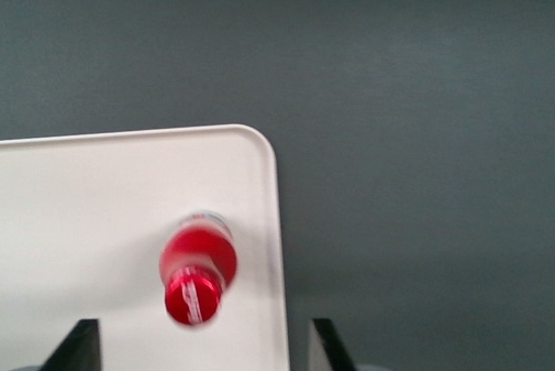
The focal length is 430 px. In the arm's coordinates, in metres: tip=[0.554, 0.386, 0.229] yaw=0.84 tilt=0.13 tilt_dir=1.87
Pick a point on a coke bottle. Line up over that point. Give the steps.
Coke bottle: at (197, 274)
Where the gripper would land: (200, 284)
Offset right in the picture ≈ -0.001 m
Offset up in the picture ≈ 0.004 m
Picture right, in the arm's axes = (cos(yaw), sin(yaw)) = (cos(0.84), sin(0.84)) = (0.667, 0.745)
Picture up, in the arm's axes = (-sin(yaw), cos(yaw)) = (-0.745, 0.667)
Move = offset right × picture right + offset up × picture up = -0.001 × (0.667, 0.745) + 0.004 × (-0.745, 0.667) = (-0.004, 0.002) m
New position = tip + move = (0.554, 0.386) + (-0.004, 0.002) = (0.550, 0.388) m
Distance to move = √((-0.004)² + 0.002²) = 0.004 m
Lined up before the move (within 0.02 m)? 0.004 < 0.02, so yes
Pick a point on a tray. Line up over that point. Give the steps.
Tray: at (3, 274)
Where the gripper would land: (200, 284)
Offset right in the picture ≈ -0.172 m
Offset up in the picture ≈ -0.022 m (as if seen from straight overhead; perspective puts the point's pixel above the landing spot)
Picture right, in the arm's axes = (cos(yaw), sin(yaw)) = (cos(0.84), sin(0.84)) = (0.667, 0.745)
Picture up, in the arm's axes = (-sin(yaw), cos(yaw)) = (-0.745, 0.667)
Move = offset right × picture right + offset up × picture up = -0.172 × (0.667, 0.745) + (-0.022) × (-0.745, 0.667) = (-0.098, -0.143) m
New position = tip + move = (0.554, 0.386) + (-0.098, -0.143) = (0.456, 0.243) m
Distance to move = √((-0.098)² + (-0.143)²) = 0.173 m
Lined up before the move (within 0.02 m)? 0.173 ≥ 0.02, so no
